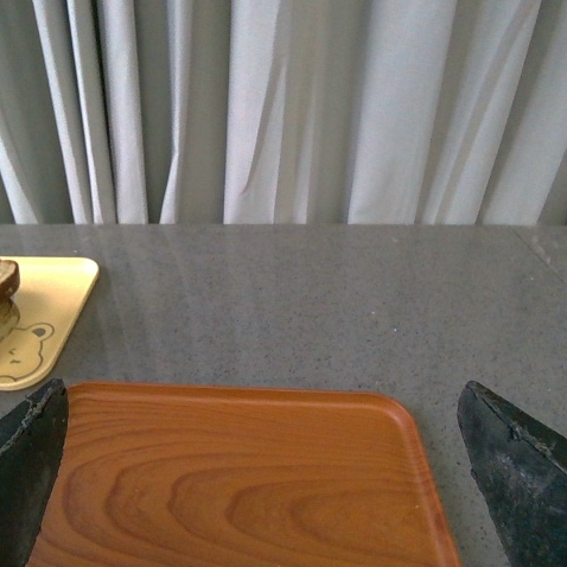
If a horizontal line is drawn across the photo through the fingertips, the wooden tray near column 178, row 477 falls below it.
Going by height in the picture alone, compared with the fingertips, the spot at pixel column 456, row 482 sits lower.
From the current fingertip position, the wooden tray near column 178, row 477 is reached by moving 4.2 centimetres to the left, 22.6 centimetres down and 15.6 centimetres forward.
